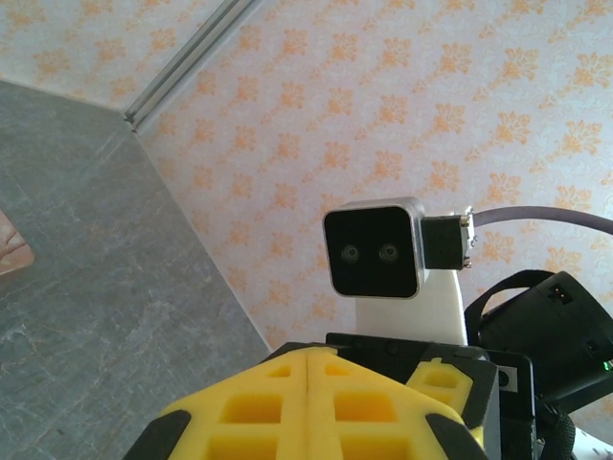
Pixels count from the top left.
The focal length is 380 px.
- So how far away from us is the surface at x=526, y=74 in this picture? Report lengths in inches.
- 22.4 inches.
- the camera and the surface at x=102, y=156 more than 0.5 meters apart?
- Yes.
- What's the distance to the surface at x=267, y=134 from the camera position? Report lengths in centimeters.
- 72.2 centimeters.
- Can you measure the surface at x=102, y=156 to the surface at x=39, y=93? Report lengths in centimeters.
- 12.8 centimeters.
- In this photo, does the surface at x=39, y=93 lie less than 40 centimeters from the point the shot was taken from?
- No.
